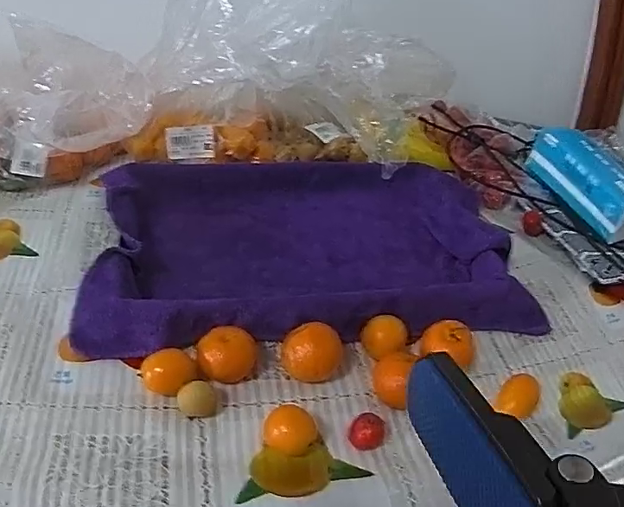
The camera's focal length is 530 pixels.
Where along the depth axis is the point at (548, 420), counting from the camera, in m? 0.371 metres or so.
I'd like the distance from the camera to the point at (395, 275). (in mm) 479 millimetres, roughly.
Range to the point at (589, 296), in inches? Maybe 19.1 inches.
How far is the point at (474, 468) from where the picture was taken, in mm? Depth: 92 millimetres.
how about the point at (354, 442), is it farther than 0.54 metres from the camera No
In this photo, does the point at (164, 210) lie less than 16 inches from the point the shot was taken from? No
